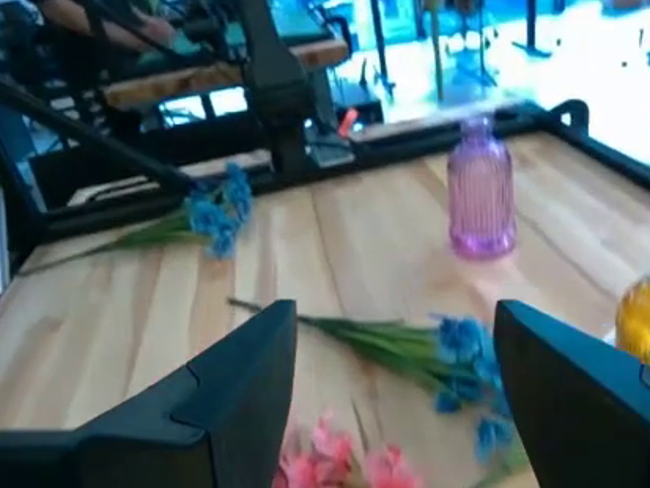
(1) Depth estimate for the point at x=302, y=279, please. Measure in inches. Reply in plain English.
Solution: Its depth is about 20.2 inches.
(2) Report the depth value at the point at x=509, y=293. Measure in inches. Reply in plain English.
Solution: The depth is 17.0 inches.
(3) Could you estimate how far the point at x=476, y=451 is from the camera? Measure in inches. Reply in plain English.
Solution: Its depth is about 12.3 inches.
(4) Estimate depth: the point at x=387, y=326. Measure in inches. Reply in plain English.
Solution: I'd estimate 15.8 inches.
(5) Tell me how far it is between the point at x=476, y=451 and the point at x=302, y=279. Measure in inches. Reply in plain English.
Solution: Estimated: 9.8 inches.
